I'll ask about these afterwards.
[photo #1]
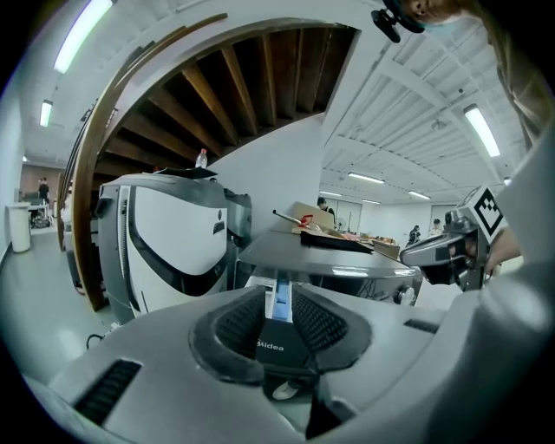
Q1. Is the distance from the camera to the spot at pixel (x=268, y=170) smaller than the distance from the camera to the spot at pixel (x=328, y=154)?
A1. yes

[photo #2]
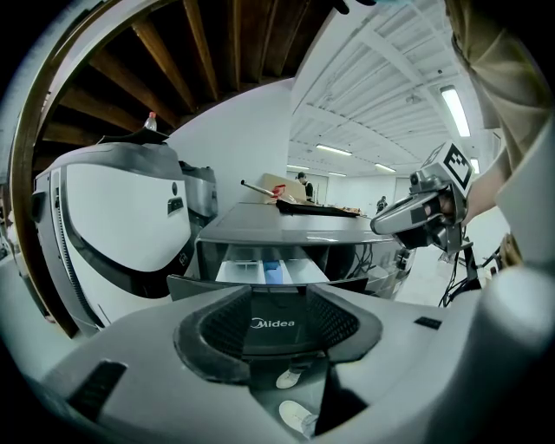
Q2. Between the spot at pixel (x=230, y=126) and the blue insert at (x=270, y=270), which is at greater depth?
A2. the spot at pixel (x=230, y=126)

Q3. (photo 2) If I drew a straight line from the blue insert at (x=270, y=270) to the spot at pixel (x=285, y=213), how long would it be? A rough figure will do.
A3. 0.3 m

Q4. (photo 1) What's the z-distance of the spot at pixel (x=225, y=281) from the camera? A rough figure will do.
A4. 0.8 m

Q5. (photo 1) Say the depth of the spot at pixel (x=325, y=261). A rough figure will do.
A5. 0.4 m

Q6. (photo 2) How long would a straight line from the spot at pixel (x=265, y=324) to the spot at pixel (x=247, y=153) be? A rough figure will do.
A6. 1.6 m

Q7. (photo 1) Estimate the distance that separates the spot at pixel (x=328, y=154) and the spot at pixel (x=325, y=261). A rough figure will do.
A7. 3.1 m

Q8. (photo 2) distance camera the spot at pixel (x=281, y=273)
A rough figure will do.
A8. 0.2 m

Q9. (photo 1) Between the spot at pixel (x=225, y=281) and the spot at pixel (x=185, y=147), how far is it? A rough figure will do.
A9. 1.4 m

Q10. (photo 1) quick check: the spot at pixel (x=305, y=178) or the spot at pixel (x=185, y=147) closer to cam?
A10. the spot at pixel (x=185, y=147)

